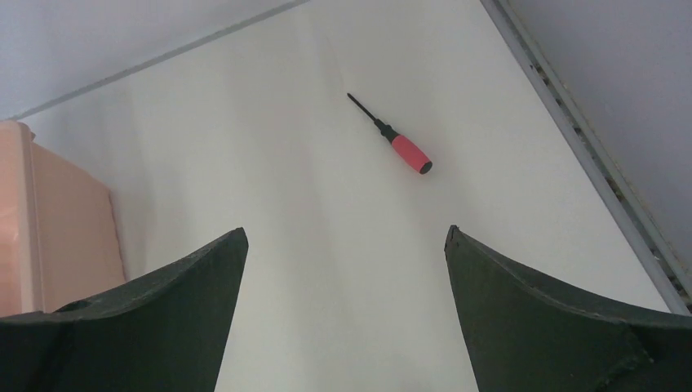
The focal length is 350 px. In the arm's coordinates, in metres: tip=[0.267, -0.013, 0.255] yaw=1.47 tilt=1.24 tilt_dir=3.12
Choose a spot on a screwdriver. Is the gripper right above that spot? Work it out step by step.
Screwdriver: pixel (392, 135)
Spot straight below the gripper: (397, 285)
Offset right in the image: about 0.003 m
Offset up in the image: about 0.177 m
Image right, in the arm's axes = (cos(yaw), sin(yaw)) = (cos(1.47), sin(1.47)) = (0.101, 0.995)
Image up, in the arm's axes = (-sin(yaw), cos(yaw)) = (-0.995, 0.101)
Move = offset right * image right + offset up * image up = 0.003 * (0.101, 0.995) + 0.177 * (-0.995, 0.101) = (-0.176, 0.021) m
New position = tip + move = (0.267, -0.013) + (-0.176, 0.021) = (0.091, 0.008) m
Length of the move = sqrt((-0.176)^2 + 0.021^2) = 0.177 m
Lined up (within 0.02 m)? 0.177 >= 0.02, so no
